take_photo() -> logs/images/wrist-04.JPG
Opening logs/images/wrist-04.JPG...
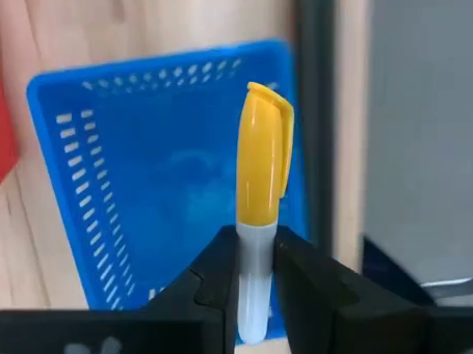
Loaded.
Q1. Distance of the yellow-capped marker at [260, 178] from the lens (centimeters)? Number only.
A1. 9.0

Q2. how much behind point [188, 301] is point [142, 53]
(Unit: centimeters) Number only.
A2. 12.9

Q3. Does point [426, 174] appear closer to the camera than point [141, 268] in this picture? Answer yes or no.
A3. no

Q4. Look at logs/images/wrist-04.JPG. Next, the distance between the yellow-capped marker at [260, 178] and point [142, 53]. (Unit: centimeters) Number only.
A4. 13.6

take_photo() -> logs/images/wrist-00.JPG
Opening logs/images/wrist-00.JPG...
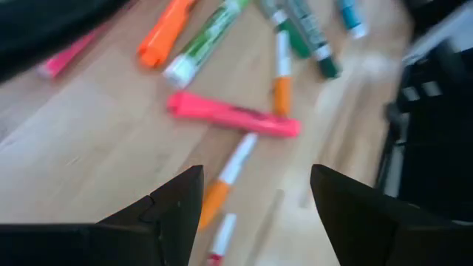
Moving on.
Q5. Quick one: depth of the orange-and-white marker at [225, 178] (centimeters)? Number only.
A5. 18.3

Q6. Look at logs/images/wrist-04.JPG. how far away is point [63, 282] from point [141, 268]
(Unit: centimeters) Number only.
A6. 5.2

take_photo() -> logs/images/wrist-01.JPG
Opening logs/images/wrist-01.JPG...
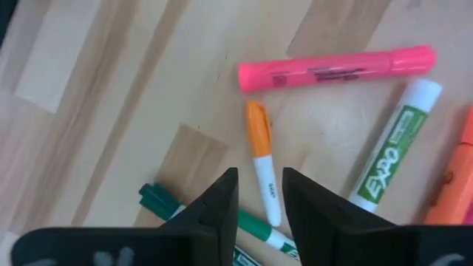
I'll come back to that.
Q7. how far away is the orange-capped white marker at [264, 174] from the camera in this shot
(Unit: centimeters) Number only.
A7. 16.0

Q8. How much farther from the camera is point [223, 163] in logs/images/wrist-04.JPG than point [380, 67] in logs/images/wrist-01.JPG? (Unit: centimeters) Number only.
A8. 6.9

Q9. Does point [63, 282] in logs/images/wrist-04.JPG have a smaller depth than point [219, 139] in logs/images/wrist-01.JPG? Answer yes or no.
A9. no

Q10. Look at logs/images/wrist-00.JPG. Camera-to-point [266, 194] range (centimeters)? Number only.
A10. 21.4

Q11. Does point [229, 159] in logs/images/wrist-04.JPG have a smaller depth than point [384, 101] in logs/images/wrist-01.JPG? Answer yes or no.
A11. no

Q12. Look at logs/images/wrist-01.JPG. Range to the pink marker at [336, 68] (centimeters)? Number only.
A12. 14.5

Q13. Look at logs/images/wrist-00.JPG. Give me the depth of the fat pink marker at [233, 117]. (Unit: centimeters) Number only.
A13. 18.8

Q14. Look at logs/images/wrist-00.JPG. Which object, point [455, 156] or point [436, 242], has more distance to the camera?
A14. point [455, 156]

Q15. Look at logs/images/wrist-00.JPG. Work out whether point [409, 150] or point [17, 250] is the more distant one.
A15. point [409, 150]

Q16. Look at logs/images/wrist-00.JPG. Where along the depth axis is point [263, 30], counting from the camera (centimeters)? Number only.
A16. 23.8

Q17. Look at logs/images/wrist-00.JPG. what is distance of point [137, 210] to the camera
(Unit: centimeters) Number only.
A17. 6.5

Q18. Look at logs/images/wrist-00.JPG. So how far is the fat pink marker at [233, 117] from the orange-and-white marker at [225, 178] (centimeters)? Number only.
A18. 4.8

